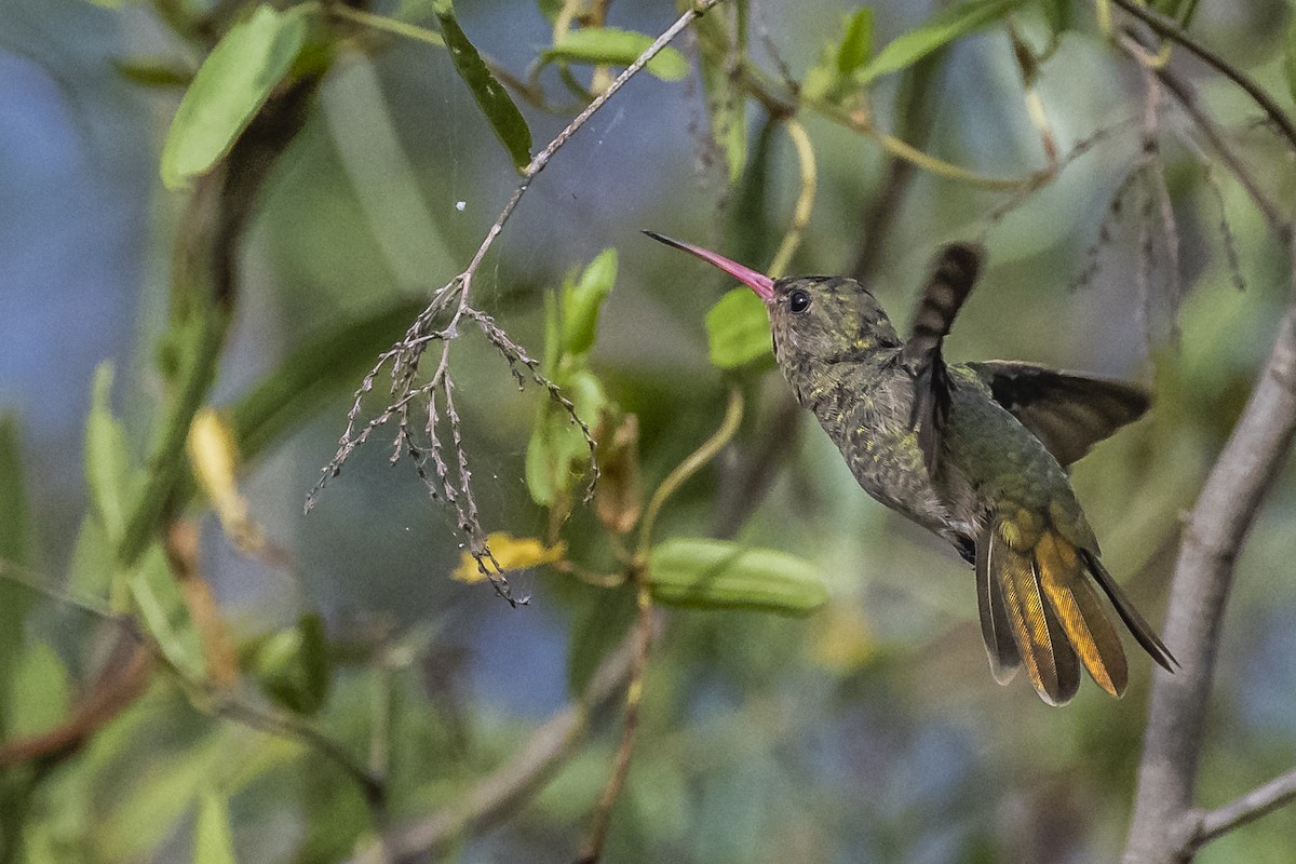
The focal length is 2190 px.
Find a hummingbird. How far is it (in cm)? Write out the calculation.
Position in the image: (967, 460)
Edge pixels: (648, 231), (1169, 670)
Apparent size = √((1169 − 648)² + (670 − 231)²) = 681 px
Real size ≈ 9.8 cm
Distance = focal length × real size / apparent size = 2190 × 9.8 / 681 = 31.5 cm
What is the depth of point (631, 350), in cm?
47.8
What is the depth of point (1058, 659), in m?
0.293
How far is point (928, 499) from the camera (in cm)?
31.0
